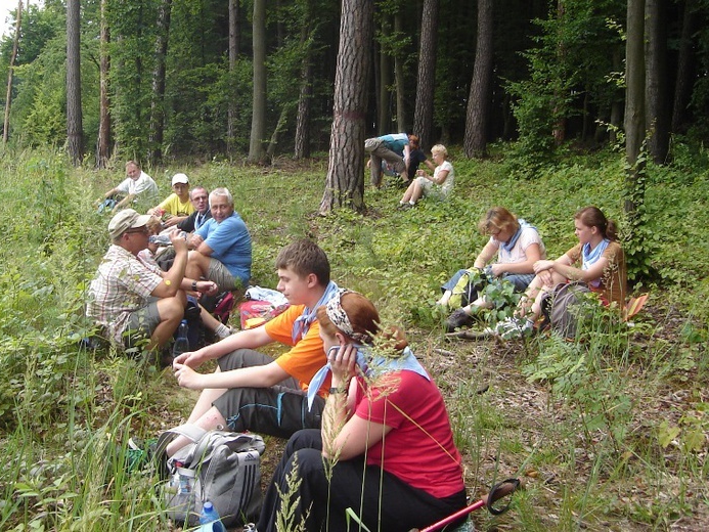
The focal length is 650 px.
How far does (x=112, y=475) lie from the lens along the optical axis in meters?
2.73

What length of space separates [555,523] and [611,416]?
772 millimetres

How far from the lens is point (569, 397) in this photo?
3.44 metres

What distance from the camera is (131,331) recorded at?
4.45 meters

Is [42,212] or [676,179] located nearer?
[42,212]

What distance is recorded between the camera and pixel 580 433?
361cm

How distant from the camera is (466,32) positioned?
23750 mm

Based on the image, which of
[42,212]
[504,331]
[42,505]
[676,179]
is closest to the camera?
[42,505]

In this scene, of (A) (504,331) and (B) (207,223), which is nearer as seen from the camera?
(A) (504,331)

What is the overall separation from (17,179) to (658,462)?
27.7ft

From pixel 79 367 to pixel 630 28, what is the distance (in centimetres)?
530

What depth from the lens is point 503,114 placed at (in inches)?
954

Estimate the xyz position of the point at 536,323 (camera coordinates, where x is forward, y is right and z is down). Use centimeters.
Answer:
(485, 136, 43)

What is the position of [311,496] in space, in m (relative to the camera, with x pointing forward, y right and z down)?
(2.64, -0.18, 0.94)

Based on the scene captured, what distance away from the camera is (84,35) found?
90.2ft

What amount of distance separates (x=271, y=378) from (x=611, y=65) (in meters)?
16.0

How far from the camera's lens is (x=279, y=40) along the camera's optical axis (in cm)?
2431

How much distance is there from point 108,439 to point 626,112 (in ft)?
17.0

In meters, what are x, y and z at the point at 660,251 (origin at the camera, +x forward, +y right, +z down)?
(6.16, 2.89, -0.14)

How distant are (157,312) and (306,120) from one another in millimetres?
16150

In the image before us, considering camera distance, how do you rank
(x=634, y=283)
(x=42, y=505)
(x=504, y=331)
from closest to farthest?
(x=42, y=505) → (x=504, y=331) → (x=634, y=283)

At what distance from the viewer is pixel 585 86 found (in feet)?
55.8

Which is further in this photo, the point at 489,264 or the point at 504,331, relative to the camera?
the point at 489,264
